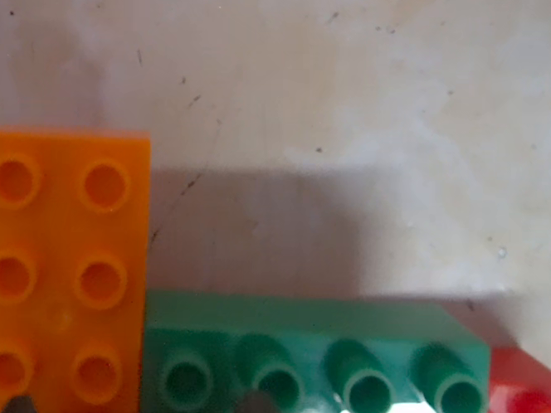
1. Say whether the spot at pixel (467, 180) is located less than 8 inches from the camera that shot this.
Yes.
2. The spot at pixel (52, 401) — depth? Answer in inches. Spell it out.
Four inches.
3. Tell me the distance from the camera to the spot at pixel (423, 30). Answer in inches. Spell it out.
Six inches.
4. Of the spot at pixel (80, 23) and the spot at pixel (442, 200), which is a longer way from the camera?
The spot at pixel (442, 200).
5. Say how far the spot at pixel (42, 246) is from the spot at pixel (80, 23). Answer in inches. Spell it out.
Two inches.
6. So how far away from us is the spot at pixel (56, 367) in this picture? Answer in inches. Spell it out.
Four inches.
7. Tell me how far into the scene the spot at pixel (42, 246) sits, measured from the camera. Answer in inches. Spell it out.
Four inches.
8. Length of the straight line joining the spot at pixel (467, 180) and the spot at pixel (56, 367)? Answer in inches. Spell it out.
Four inches.
